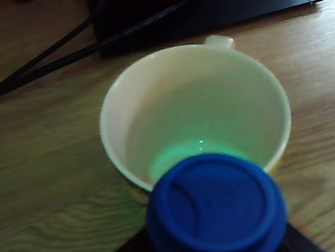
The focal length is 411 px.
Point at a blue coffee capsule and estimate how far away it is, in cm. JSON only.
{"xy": [214, 218], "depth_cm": 9.1}
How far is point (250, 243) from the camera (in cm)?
8.6
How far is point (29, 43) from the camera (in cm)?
31.8
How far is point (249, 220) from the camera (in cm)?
9.0
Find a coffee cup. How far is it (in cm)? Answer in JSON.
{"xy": [194, 114], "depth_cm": 22.4}
